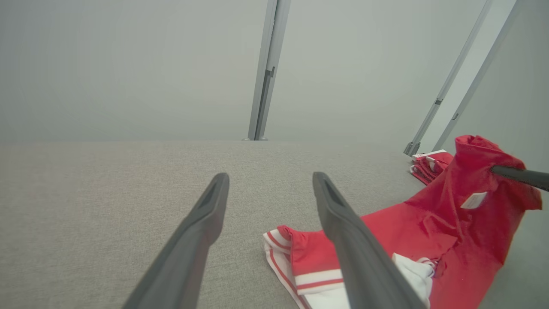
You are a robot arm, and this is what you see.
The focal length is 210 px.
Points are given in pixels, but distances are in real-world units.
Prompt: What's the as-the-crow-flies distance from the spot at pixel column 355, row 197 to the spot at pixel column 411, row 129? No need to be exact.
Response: approximately 107cm

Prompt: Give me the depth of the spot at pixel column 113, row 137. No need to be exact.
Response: approximately 62cm

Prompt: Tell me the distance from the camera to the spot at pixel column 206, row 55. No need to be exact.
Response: approximately 63cm

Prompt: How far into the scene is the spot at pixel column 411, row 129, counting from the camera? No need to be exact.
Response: approximately 119cm

